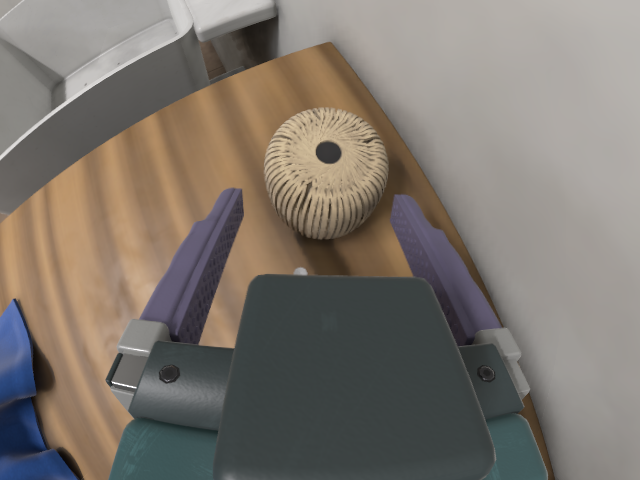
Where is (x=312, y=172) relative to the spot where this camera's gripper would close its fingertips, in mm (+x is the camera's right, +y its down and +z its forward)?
(-3, -16, -5)

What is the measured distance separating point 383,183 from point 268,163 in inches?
2.56

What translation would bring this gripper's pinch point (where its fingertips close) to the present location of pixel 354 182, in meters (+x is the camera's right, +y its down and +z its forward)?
(0.019, -0.011, -0.005)

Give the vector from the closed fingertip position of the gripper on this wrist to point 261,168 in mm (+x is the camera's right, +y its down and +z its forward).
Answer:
(-45, -37, 70)

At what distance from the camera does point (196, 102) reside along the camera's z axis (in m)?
0.247

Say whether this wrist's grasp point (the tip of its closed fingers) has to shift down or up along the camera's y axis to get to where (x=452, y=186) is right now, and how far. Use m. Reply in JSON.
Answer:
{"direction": "up", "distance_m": 0.021}

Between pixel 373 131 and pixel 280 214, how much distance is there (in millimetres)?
75

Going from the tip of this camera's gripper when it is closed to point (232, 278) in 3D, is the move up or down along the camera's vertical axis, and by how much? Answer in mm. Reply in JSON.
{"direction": "down", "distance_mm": 47}

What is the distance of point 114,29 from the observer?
61.5 centimetres

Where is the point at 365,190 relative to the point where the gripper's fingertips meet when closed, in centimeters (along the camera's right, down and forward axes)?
(2.5, -0.7, -0.4)

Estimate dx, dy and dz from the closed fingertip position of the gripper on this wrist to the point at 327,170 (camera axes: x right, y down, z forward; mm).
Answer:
(5, -18, -4)

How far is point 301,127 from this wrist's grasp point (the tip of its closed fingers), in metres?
0.045

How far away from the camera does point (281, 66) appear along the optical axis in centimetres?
25.9

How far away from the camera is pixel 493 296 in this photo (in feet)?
0.737

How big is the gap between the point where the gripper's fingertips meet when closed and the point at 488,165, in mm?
108

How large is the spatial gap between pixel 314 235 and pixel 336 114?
0.076 metres

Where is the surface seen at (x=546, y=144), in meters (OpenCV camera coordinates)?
(0.110, -0.047, 0.120)

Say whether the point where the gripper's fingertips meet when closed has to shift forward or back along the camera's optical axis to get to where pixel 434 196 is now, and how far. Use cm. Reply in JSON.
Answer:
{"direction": "forward", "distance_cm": 7.3}

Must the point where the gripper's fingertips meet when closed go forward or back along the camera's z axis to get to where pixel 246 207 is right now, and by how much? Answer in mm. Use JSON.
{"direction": "forward", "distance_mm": 63}

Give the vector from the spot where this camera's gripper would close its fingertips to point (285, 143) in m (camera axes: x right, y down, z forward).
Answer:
(-0.018, -0.034, -0.002)
